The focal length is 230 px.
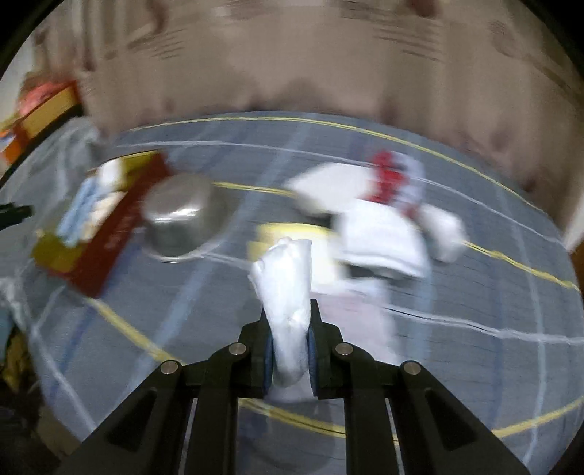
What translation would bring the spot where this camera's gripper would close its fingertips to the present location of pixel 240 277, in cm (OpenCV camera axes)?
(-4.7, -1.0, 7.1)

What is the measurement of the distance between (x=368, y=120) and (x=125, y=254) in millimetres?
465

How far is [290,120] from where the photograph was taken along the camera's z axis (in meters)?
0.39

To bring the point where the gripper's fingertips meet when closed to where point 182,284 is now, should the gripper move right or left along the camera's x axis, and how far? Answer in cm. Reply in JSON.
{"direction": "left", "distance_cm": 10.5}

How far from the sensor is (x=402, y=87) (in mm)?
297

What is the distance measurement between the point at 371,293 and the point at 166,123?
0.64 meters

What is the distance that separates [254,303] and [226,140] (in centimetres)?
31.9

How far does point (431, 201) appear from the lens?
26.0 cm

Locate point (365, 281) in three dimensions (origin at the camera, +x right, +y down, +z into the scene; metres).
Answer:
(0.064, 0.028, 0.181)

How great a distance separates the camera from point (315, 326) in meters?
0.09

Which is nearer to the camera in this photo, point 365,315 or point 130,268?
point 365,315

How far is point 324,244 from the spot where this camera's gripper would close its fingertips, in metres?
0.08

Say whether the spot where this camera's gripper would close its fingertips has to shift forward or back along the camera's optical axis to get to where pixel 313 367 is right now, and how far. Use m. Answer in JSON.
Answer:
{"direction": "back", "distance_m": 0.053}

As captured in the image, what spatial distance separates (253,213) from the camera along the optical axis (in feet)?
0.82

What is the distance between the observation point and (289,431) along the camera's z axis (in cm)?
11.9

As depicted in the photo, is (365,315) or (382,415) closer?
(382,415)

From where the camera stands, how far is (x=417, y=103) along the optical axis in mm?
308

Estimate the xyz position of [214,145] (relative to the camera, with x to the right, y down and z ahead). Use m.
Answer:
(-0.138, -0.185, 0.360)

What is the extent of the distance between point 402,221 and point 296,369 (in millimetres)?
174

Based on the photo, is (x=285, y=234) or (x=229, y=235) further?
(x=229, y=235)

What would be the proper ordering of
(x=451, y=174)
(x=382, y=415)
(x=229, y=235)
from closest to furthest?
(x=382, y=415) < (x=229, y=235) < (x=451, y=174)

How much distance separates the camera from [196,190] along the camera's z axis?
0.721ft

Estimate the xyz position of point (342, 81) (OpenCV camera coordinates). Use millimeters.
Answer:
(98, -316, 334)

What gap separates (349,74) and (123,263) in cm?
47.2

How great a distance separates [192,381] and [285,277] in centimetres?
5.9

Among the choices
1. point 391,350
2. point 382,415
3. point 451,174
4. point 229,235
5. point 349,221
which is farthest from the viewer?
point 451,174

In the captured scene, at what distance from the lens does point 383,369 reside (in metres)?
0.07
